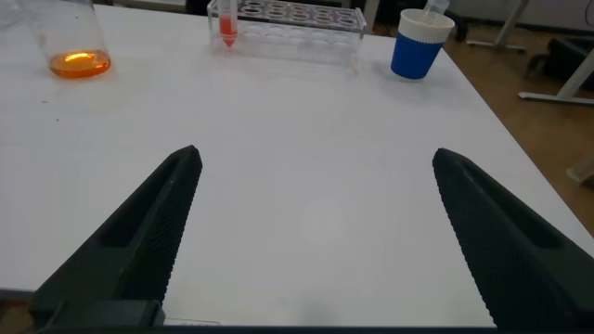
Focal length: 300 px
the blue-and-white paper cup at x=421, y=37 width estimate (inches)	2.5
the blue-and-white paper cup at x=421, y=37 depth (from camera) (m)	0.431
